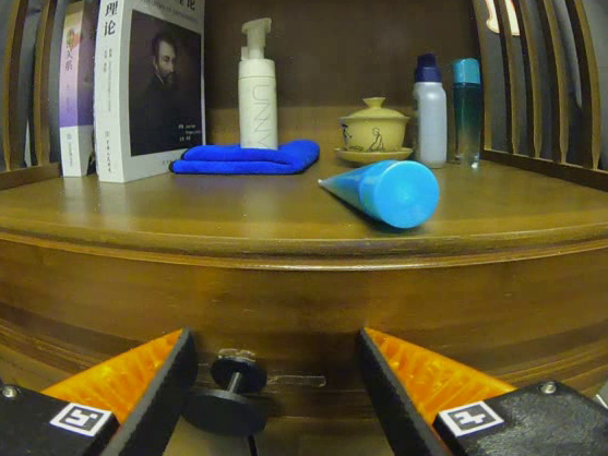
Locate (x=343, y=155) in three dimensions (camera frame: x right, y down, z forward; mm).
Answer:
(43, -89, 379)

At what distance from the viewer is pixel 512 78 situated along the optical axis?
330 millimetres

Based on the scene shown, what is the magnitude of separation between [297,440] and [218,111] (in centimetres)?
45.9

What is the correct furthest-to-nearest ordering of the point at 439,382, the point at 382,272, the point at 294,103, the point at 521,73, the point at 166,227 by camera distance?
the point at 294,103
the point at 521,73
the point at 166,227
the point at 382,272
the point at 439,382

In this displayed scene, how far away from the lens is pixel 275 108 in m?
0.380

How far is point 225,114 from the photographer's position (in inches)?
18.48

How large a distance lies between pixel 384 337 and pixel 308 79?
0.424 m

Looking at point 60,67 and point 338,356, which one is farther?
point 60,67

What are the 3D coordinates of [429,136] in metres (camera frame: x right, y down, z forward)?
(0.134, -0.106, 0.350)

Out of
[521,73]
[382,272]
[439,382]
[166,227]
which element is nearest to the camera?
[439,382]

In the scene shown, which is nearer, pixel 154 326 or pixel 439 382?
pixel 439 382

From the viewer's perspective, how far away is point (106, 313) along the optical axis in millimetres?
156

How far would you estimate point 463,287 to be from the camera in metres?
0.142

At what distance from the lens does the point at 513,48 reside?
31.2cm

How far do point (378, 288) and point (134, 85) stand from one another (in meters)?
0.298

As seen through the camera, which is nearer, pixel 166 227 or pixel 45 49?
pixel 166 227

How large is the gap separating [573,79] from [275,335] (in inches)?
12.92

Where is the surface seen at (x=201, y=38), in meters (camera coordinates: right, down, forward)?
(-0.129, -0.274, 0.381)

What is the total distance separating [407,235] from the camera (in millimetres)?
156

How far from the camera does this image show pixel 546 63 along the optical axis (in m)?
0.257

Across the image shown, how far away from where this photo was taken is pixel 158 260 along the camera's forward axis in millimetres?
146

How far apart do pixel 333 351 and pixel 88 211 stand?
0.170m

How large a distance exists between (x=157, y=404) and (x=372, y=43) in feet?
1.680
